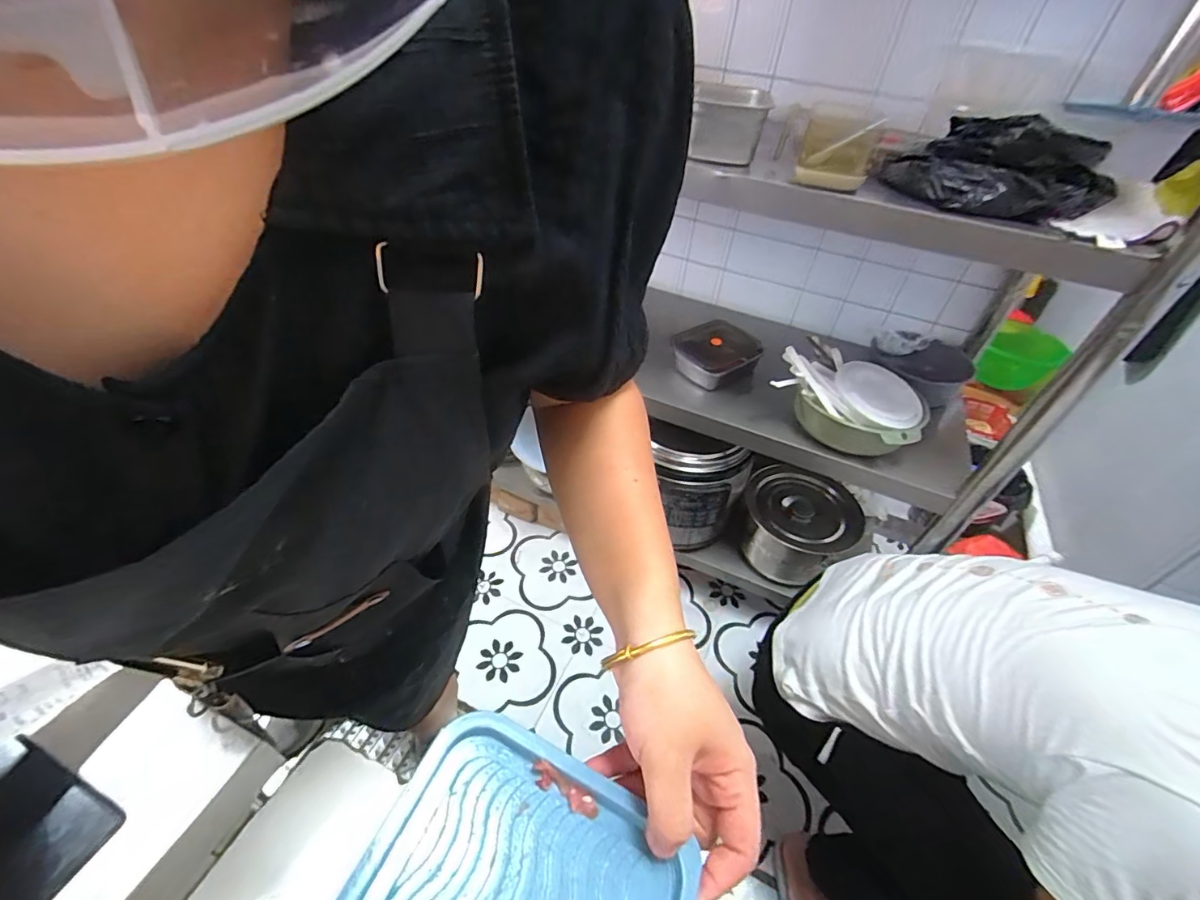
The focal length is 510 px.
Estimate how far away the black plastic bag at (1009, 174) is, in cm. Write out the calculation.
Opposite edges: (876, 167), (1106, 157)
Physical size ≈ 31.2 cm
Size in the image = √((1106 − 876)² + (167 − 157)²) = 230 px
Depth = focal length × physical size / size in the image = 510 × 31.2 / 230 = 69.2 cm
